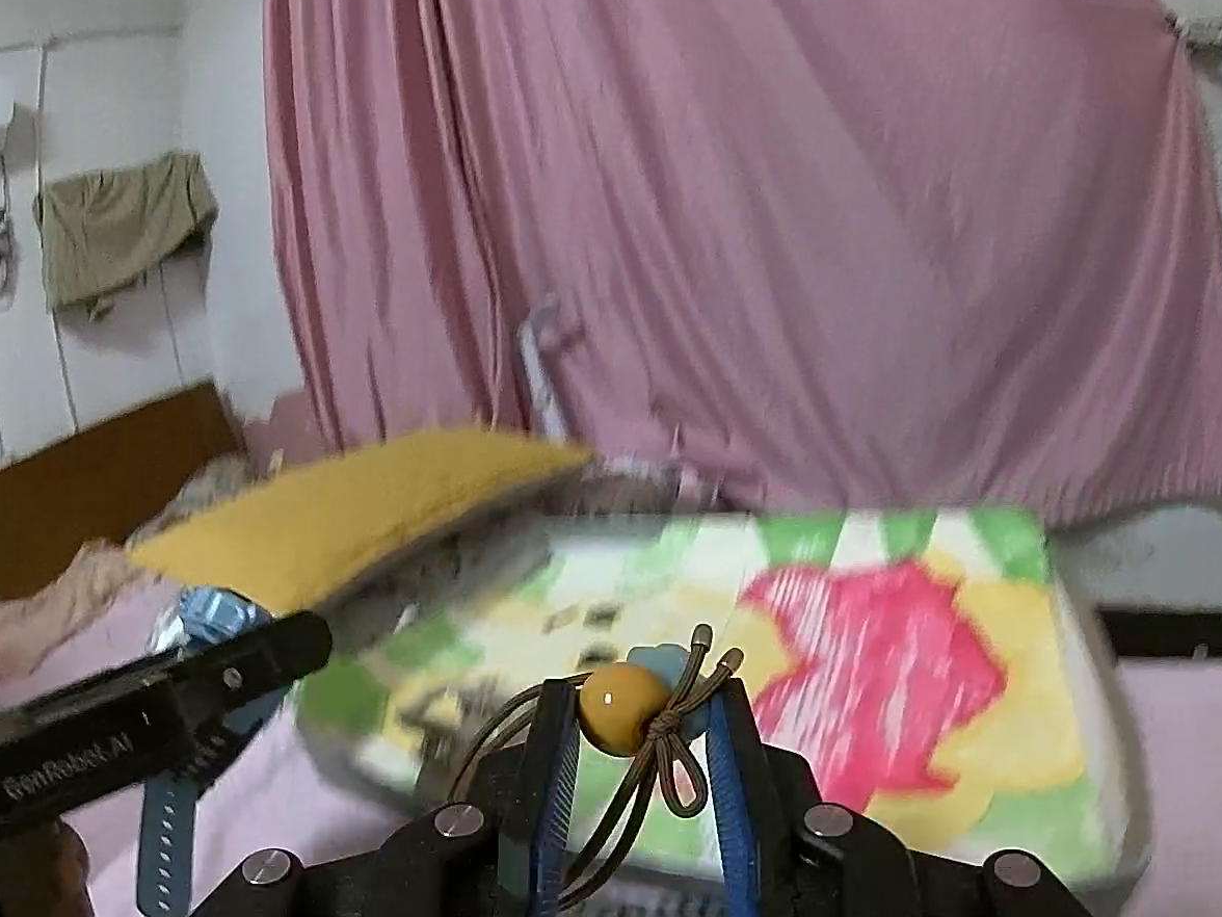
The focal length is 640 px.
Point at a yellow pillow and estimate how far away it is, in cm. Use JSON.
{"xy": [308, 532], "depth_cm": 62.7}
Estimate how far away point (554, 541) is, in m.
0.457
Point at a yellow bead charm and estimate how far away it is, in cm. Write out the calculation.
Location: (619, 697)
Edge pixels: (594, 745), (639, 666)
Size in the image = sqrt((639 - 594)**2 + (745 - 666)**2) = 91 px
Actual size ~ 1.7 cm
Depth = focal length * actual size / size in the image = 640 * 1.7 / 91 = 12.0 cm
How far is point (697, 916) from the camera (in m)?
0.184
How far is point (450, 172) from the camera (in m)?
1.303
